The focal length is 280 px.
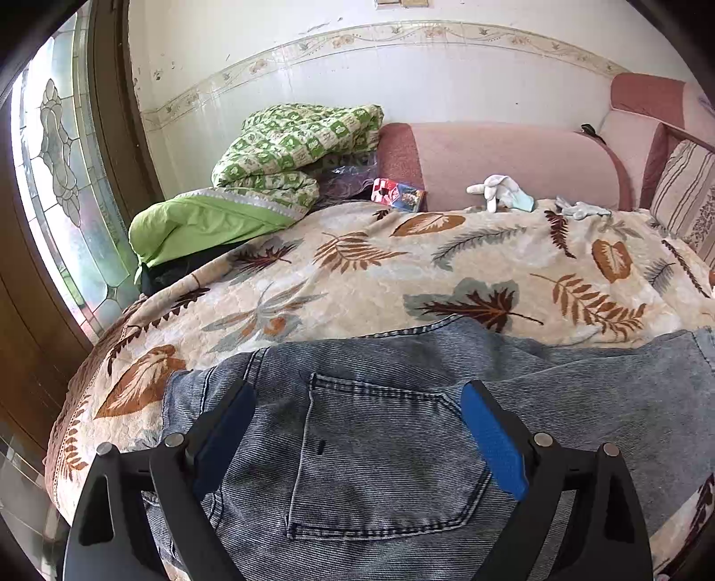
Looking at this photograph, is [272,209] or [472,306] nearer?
[472,306]

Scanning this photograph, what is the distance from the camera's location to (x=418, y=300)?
320 mm

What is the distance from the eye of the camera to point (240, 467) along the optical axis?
0.137 metres

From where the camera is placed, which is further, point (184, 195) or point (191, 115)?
point (191, 115)

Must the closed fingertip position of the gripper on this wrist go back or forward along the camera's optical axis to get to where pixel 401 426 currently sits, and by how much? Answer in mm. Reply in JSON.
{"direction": "forward", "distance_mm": 40}

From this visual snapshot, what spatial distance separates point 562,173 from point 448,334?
65.3 cm

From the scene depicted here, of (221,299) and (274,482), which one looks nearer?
(274,482)

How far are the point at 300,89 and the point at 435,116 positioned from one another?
1.493 feet

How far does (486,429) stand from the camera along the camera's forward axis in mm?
84

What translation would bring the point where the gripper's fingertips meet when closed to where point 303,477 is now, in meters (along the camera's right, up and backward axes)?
(-0.031, -0.064, -0.006)

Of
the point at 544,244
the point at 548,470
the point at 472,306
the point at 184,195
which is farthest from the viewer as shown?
the point at 184,195

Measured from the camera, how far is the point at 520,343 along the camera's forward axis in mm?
215

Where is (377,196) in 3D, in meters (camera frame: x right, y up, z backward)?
(0.049, 0.263, -0.609)

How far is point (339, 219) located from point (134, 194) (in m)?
0.842

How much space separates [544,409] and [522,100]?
0.998 m

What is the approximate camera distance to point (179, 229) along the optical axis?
1.510 feet

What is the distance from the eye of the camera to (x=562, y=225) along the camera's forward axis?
0.427 m

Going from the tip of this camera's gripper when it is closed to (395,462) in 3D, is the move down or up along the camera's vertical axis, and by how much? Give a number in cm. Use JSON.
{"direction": "down", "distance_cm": 5.9}

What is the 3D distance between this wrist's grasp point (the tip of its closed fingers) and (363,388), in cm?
5.8

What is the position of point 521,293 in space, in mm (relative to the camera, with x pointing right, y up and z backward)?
(205, 17, -297)

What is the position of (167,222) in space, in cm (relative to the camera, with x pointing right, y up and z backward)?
(-37.5, 17.0, -43.0)

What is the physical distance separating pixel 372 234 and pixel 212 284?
1.012ft

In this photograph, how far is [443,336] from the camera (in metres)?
0.226

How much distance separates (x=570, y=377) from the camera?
0.160m

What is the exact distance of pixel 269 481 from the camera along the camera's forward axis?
0.436ft

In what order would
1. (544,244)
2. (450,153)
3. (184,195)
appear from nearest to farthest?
(544,244) < (184,195) < (450,153)

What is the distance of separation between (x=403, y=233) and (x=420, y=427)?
388mm
